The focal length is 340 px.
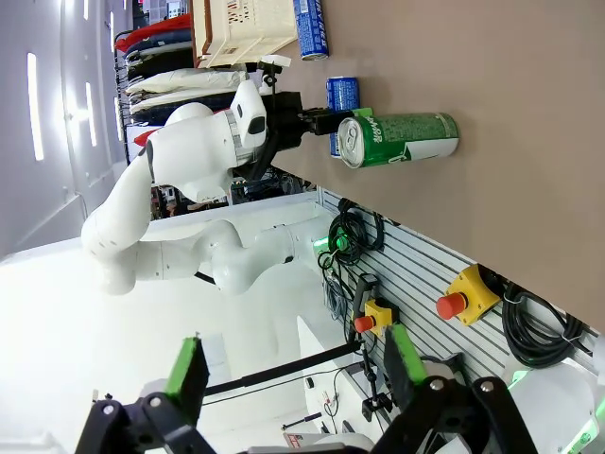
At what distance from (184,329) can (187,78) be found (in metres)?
1.499

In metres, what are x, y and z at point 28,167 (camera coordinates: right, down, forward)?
(-2.527, -0.607, 2.372)

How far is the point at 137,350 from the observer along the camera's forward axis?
6.223 ft

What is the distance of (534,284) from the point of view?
28.6 centimetres

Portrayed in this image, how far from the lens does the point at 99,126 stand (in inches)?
201.98

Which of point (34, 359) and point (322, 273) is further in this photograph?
point (34, 359)

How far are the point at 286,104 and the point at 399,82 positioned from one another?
166mm

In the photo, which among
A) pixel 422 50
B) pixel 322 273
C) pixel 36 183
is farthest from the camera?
pixel 36 183

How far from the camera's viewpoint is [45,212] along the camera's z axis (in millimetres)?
2692

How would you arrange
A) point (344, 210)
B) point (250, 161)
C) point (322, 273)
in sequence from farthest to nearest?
point (322, 273) → point (344, 210) → point (250, 161)

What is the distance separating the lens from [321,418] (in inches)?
49.37

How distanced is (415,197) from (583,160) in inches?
10.12

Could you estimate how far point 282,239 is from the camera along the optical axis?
1.010m

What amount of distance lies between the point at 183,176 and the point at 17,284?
1980 millimetres

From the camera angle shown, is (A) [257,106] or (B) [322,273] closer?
(A) [257,106]

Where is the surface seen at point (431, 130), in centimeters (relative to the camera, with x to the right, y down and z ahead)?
(13.8, -10.9, 33.4)

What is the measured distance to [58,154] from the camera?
3.160 m

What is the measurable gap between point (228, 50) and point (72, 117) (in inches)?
171.90

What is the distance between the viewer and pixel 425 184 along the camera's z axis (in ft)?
1.398

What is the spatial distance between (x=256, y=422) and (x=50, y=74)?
426.7 cm

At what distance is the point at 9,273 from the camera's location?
153.0 centimetres

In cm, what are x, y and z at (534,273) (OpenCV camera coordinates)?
(23.5, 4.1, 28.5)

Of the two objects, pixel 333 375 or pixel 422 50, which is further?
pixel 333 375
